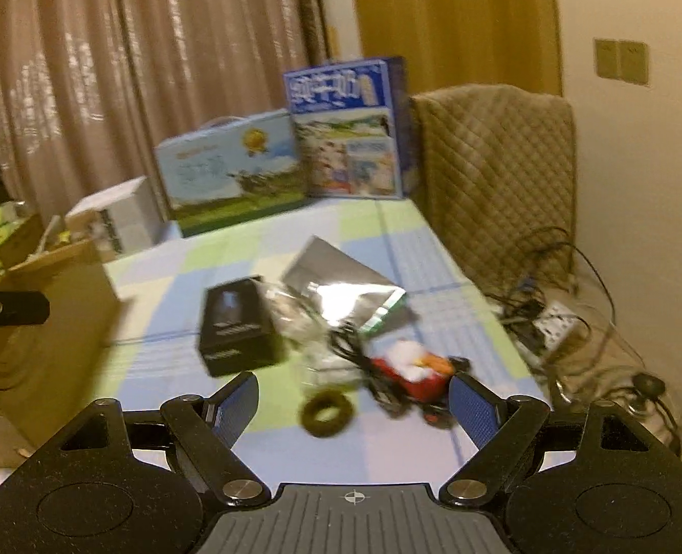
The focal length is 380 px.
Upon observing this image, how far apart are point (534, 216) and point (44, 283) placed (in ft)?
3.474

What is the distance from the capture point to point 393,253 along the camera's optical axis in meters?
0.565

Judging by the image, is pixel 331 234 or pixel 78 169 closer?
pixel 331 234

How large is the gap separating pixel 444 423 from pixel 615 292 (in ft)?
2.350

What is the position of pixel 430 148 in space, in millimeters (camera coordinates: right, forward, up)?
(188, 767, 275)

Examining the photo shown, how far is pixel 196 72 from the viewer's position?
1387 millimetres

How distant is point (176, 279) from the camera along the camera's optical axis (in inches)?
24.26

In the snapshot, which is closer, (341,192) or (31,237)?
(341,192)

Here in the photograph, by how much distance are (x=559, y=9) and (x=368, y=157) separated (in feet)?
2.102

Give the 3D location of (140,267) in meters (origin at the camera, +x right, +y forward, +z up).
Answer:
(-0.395, 0.683, 0.020)

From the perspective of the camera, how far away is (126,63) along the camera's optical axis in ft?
4.142

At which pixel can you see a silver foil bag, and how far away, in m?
(344, 285), 0.440 m

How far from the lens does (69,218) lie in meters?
0.663

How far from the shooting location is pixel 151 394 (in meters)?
0.389

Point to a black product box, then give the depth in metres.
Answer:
[237, 326], 0.404 metres

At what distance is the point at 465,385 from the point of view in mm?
110

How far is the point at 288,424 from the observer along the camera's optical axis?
0.331 m

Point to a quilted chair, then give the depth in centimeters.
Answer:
[499, 164], 79.4 centimeters

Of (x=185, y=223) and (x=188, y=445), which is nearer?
(x=188, y=445)

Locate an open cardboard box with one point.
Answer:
(23, 342)

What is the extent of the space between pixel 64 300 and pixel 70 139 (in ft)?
5.126

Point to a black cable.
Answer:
[339,347]

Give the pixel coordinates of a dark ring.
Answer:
(325, 414)
